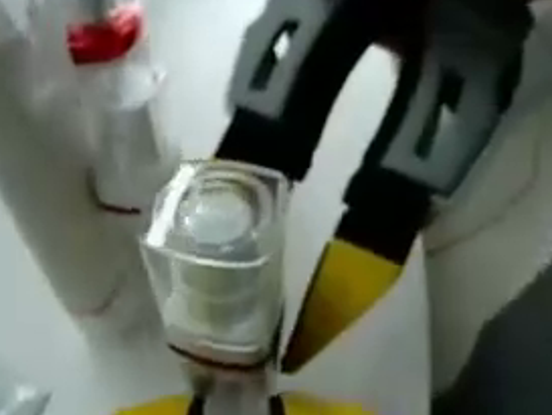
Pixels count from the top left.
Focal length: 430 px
**whats closer to the camera pixel 322,345 or pixel 162,268
Return JSON.**
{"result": "pixel 162,268"}

**Pixel 19,7 is less than 20 cm from camera, true? Return JSON.**
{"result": true}

**Any idea how far pixel 19,7 is from pixel 31,304, in cm? Return JSON.**
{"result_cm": 16.2}

**How much larger is the depth of pixel 31,304 than that of pixel 110,77, in cm? Return JSON.**
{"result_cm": 6.5}

**How far does the camera sit from pixel 7,239, in cm? Return JSON.**
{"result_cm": 22.6}

